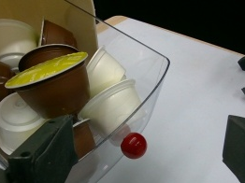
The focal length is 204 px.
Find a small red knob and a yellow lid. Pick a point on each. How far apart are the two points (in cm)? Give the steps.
Small red knob: pixel (134, 145), depth ≈ 13.2 cm
Yellow lid: pixel (48, 70), depth ≈ 11.6 cm
Gap in the image plane ≈ 6.7 cm
Depth gap = 13.2 − 11.6 = 1.6 cm
Total distance = √(gap in the image plane² + depth gap²) = √(6.7² + 1.6²) = 6.9 cm
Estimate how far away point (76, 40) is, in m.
0.20
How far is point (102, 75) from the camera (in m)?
0.15
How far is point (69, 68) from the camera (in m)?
0.12
